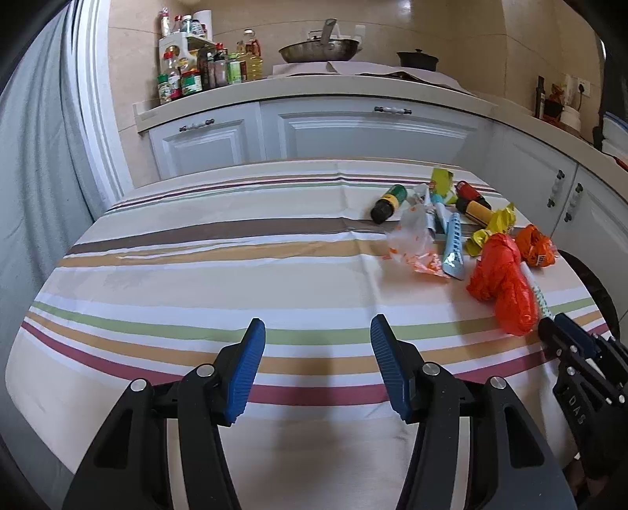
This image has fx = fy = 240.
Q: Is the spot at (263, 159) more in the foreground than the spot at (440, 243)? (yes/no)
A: no
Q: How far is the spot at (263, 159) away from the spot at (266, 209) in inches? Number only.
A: 19.4
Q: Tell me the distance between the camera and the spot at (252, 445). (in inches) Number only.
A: 3.8
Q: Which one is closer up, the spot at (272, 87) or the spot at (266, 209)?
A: spot at (266, 209)
